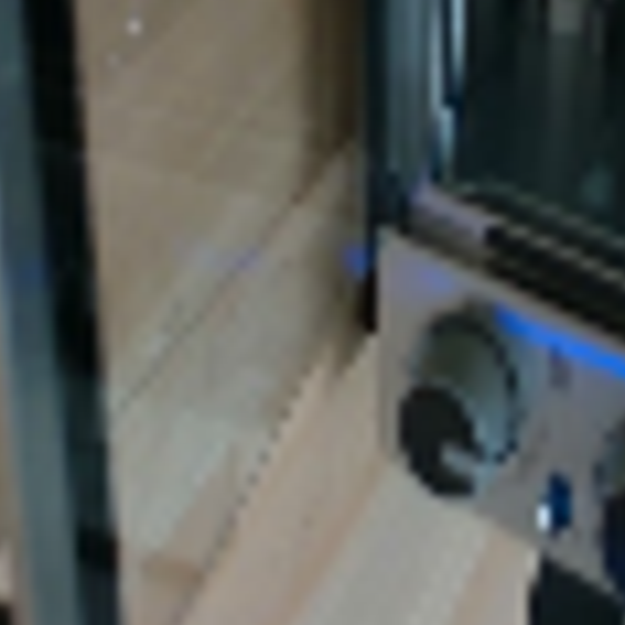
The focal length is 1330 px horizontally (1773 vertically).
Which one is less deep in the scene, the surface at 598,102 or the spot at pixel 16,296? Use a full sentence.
From the camera's viewpoint, the closer of the surface at 598,102 and the spot at pixel 16,296 is the spot at pixel 16,296.

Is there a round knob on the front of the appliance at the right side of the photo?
Yes, there is a round knob on the front of the appliance.

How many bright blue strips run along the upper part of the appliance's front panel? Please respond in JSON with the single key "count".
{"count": 1}

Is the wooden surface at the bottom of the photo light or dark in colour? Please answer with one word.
Light

